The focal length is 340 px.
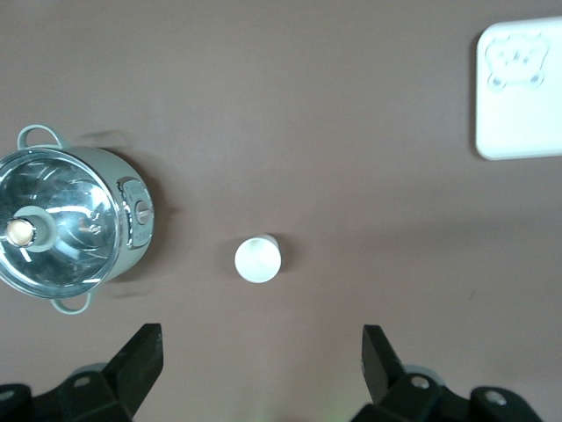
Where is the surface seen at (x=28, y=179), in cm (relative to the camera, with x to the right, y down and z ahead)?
(-42.6, -5.8, 56.3)

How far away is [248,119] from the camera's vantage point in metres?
0.619

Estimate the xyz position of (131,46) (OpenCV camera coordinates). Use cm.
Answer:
(-27.6, -30.5, 61.1)

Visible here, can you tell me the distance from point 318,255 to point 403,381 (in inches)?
21.44

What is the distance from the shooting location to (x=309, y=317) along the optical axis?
26.33 inches

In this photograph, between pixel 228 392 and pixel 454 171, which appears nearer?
pixel 454 171

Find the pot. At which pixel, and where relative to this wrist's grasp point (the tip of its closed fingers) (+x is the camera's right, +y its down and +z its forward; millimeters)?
(133, 215), offset (-233, -61, 382)

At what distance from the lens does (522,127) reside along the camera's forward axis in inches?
23.33

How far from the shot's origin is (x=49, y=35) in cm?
61.5

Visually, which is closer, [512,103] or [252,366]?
[512,103]

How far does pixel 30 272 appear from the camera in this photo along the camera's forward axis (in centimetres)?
54.6

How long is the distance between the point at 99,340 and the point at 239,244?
363 mm

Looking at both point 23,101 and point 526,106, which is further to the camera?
point 23,101

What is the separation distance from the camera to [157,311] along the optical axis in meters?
0.685

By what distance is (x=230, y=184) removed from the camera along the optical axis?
25.15 inches

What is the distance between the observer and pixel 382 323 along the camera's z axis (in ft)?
2.174

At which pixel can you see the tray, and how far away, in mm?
(518, 132), 593 mm

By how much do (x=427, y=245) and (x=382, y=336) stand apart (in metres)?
0.550

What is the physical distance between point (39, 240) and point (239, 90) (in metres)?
0.398
